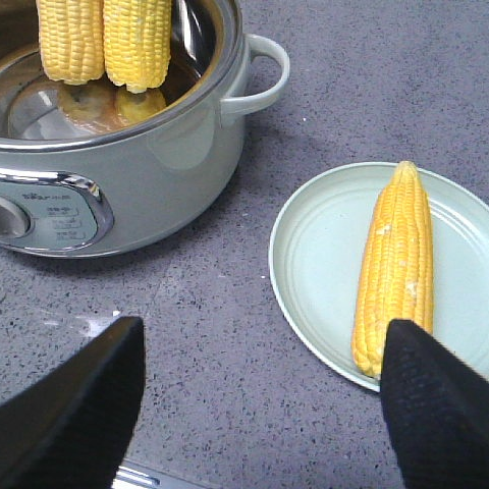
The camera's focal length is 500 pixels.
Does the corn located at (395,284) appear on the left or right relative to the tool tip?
Right.
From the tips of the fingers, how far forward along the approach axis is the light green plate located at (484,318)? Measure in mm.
223 mm.
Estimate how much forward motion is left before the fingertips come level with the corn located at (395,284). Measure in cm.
20.4 cm.
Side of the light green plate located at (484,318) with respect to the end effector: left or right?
Right.
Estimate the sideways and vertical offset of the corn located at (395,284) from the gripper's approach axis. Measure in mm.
Right by 89 mm / down by 87 mm.
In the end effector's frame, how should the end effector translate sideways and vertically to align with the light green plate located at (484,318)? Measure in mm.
Right by 161 mm / down by 124 mm.
